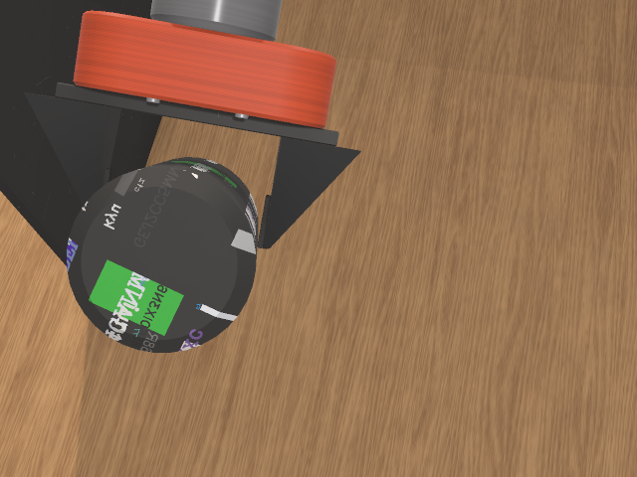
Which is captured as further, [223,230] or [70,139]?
[70,139]

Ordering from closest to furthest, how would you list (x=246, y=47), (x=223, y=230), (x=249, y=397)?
(x=223, y=230) < (x=246, y=47) < (x=249, y=397)

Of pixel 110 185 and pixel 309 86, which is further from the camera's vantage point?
pixel 309 86

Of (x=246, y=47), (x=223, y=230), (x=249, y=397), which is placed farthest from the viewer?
(x=249, y=397)

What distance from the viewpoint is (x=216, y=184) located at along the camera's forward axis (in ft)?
0.953

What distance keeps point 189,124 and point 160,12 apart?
4.203 feet

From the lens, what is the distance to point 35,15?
1.123m

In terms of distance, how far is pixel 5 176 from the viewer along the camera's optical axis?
110.8cm

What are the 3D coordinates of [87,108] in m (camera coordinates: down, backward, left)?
(-0.049, -0.329, 0.088)

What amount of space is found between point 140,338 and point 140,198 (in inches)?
1.83

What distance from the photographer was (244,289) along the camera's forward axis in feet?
0.952

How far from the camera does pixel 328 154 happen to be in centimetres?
33.8

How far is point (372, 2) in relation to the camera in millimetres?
1674

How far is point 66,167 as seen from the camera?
33.9 centimetres

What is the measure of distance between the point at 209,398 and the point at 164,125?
1.735 feet

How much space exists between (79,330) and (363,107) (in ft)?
2.068

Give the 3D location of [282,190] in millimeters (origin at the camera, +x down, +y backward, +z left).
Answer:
(-19, -344, 14)

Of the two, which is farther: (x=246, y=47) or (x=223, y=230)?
(x=246, y=47)

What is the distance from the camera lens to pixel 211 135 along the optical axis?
1.574 m

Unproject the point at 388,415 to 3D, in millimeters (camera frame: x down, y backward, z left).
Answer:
(270, -1318, -107)

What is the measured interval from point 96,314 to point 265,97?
103 mm

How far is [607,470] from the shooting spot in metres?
1.252

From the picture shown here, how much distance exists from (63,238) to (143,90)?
3.328ft
